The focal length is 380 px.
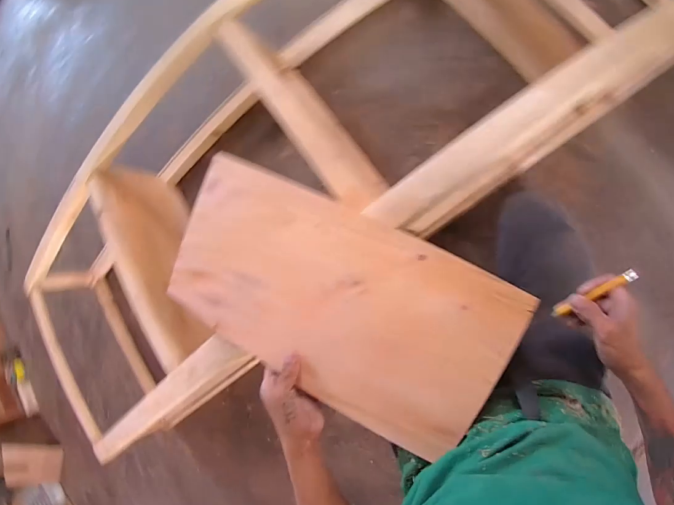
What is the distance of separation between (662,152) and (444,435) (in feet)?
2.51

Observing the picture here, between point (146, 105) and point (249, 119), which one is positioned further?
point (249, 119)

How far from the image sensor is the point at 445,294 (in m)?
0.43

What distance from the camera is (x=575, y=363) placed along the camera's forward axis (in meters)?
0.41

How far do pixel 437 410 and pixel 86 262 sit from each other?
130.1 centimetres

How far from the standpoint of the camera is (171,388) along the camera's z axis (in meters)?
0.63

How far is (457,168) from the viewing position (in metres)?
0.46

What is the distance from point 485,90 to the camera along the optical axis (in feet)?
2.31

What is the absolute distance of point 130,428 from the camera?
2.260 ft

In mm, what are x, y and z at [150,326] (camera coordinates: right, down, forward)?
(-356, 133, 650)

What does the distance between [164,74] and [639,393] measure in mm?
916

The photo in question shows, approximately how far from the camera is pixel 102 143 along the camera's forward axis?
698mm

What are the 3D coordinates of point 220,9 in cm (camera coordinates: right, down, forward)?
(-23.4, -47.8, 60.7)

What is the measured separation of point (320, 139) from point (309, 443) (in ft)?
1.43

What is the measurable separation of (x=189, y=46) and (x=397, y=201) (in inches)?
20.39

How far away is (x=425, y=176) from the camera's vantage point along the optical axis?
1.522 ft

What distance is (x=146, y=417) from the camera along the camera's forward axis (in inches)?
26.13

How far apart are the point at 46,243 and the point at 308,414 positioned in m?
0.84

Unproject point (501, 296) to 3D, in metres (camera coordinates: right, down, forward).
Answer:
(0.189, 0.049, 0.408)
